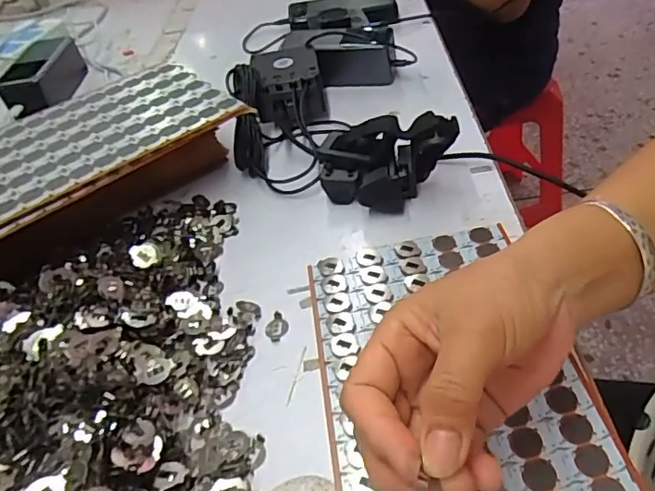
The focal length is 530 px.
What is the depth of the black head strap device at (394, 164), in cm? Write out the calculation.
Endpoints: (319, 146), (451, 146)
Physical span ≈ 11.2 cm
Span in pixels = 451 - 319 = 132 px
Depth = focal length · physical span / span in pixels = 530 · 11.2 / 132 = 45.0 cm
